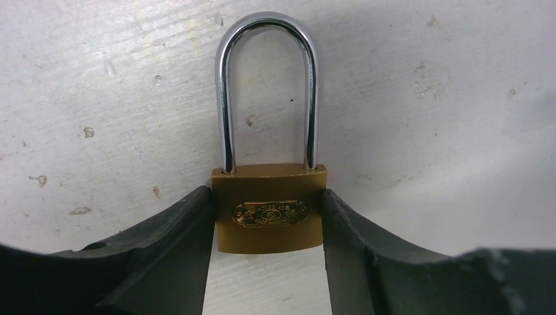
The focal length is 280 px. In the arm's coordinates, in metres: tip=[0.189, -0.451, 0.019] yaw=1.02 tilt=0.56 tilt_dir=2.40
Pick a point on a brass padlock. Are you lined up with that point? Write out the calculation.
Brass padlock: pixel (267, 193)
Spot straight below the gripper: (266, 193)
Gap right in the picture ≈ 0.000 m
Gap up in the picture ≈ 0.004 m
Picture right, in the arm's axes = (cos(yaw), sin(yaw)) = (cos(1.02), sin(1.02)) = (0.523, 0.852)
Picture up, in the arm's axes = (-sin(yaw), cos(yaw)) = (-0.852, 0.523)
Move = gap right · picture right + gap up · picture up = 0.000 · (0.523, 0.852) + 0.004 · (-0.852, 0.523) = (-0.003, 0.002) m
New position = tip + move = (0.189, -0.451) + (-0.003, 0.002) = (0.186, -0.449) m
Distance to move = √((-0.003)² + 0.002²) = 0.004 m
Lined up (within 0.02 m)? 0.004 < 0.02, so yes
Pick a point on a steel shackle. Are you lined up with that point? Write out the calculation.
Steel shackle: pixel (275, 20)
Spot straight below the gripper: (266, 193)
Gap right in the picture ≈ 0.004 m
Gap up in the picture ≈ 0.083 m
Picture right, in the arm's axes = (cos(yaw), sin(yaw)) = (cos(1.02), sin(1.02)) = (0.523, 0.852)
Picture up, in the arm's axes = (-sin(yaw), cos(yaw)) = (-0.852, 0.523)
Move = gap right · picture right + gap up · picture up = 0.004 · (0.523, 0.852) + 0.083 · (-0.852, 0.523) = (-0.069, 0.047) m
New position = tip + move = (0.189, -0.451) + (-0.069, 0.047) = (0.120, -0.404) m
Distance to move = √((-0.069)² + 0.047²) = 0.083 m
Lined up (within 0.02 m)? 0.083 ≥ 0.02, so no
